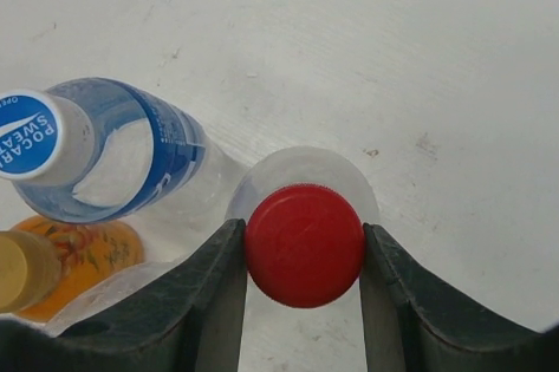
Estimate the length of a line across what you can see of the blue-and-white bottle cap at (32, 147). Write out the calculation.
Physical size ≈ 2.8 cm
Edges: (26, 181), (43, 92)
Size in pixels = √((43 - 26)² + (181 - 92)²) = 91 px
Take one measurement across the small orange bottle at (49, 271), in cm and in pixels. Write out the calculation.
Physical size ≈ 5.2 cm
Edges: (31, 217), (62, 307)
Size in pixels = √((62 - 31)² + (307 - 217)²) = 95 px
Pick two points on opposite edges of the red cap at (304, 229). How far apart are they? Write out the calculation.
Physical size ≈ 3.2 cm
Edges: (304, 184), (304, 307)
Size in pixels = 307 - 184 = 123 px
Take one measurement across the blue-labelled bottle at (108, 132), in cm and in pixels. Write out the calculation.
Physical size ≈ 5.5 cm
Edges: (107, 220), (110, 80)
Size in pixels = √((110 - 107)² + (220 - 80)²) = 140 px
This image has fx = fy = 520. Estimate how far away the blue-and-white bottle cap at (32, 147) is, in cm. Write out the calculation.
Depth = focal length × physical size / size in pixels = 520 × 2.8 / 91 = 16.0 cm
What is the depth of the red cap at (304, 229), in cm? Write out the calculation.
Depth = focal length × physical size / size in pixels = 520 × 3.2 / 123 = 13.5 cm
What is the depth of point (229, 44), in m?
0.378
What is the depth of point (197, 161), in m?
0.257
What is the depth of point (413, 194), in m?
0.358
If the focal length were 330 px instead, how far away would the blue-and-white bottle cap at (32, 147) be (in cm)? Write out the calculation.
Depth = focal length × physical size / size in pixels = 330 × 2.8 / 91 = 10.2 cm
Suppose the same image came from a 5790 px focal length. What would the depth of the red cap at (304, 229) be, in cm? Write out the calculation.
Depth = focal length × physical size / size in pixels = 5790 × 3.2 / 123 = 150.6 cm
